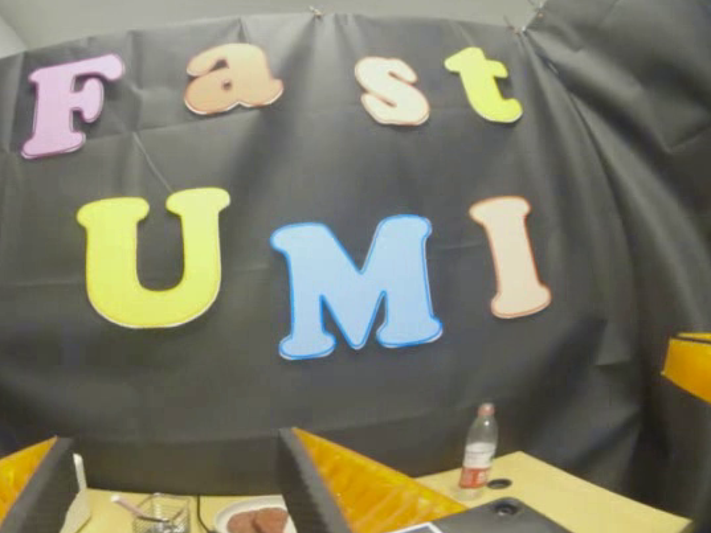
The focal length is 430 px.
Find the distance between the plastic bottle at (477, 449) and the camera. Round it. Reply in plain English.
The plastic bottle at (477, 449) appears at a camera distance of 78 centimetres.
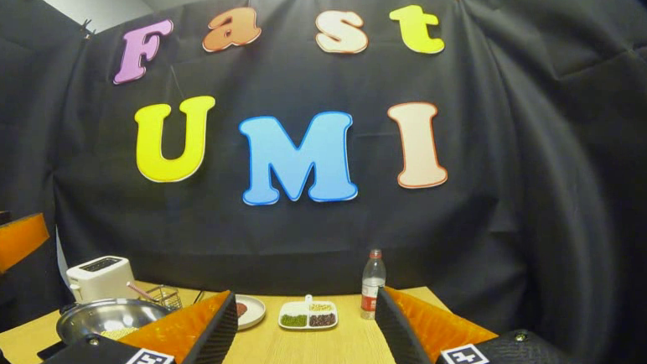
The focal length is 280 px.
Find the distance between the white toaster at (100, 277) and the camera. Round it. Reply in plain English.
The white toaster at (100, 277) appears at a camera distance of 49 centimetres.
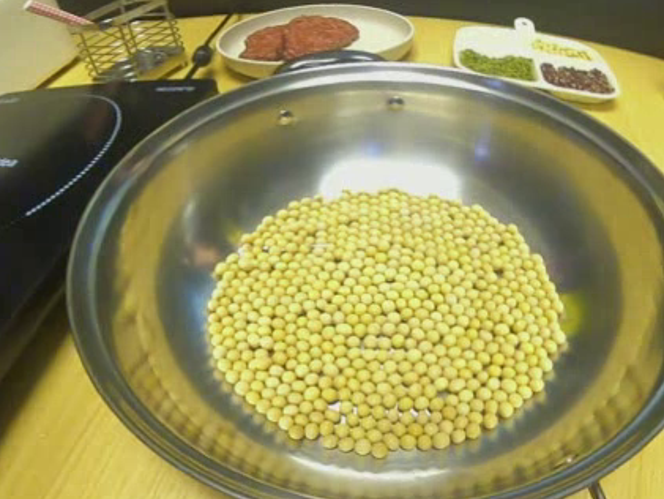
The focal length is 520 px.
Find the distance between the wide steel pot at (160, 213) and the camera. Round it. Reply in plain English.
The wide steel pot at (160, 213) appears at a camera distance of 23 centimetres.
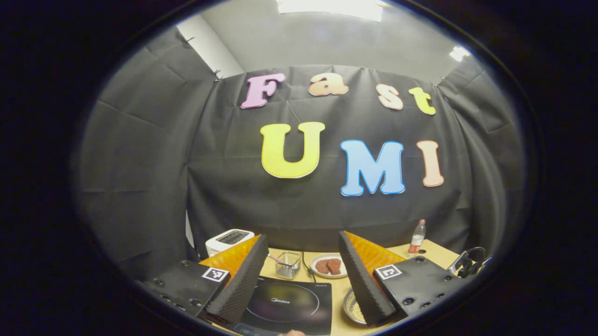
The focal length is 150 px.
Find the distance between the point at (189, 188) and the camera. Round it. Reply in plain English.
The point at (189, 188) appears at a camera distance of 79 centimetres.
